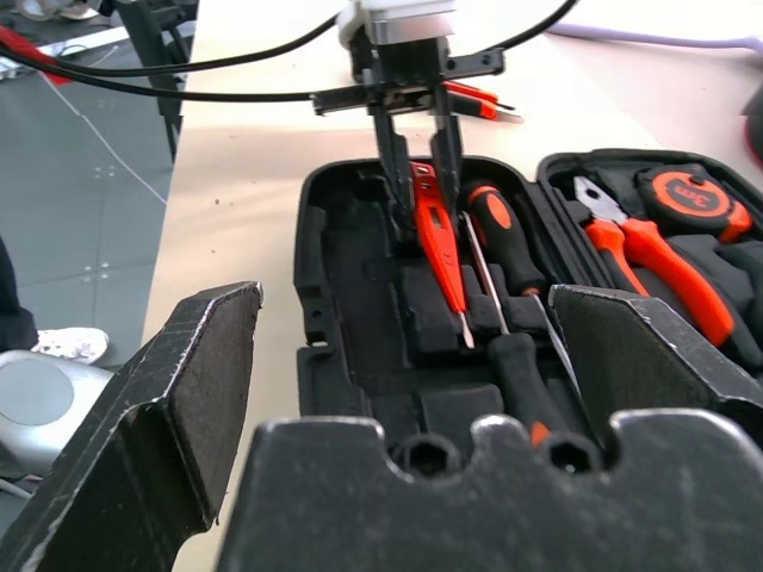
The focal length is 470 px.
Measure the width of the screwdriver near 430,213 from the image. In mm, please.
16 mm
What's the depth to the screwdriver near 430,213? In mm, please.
261 mm
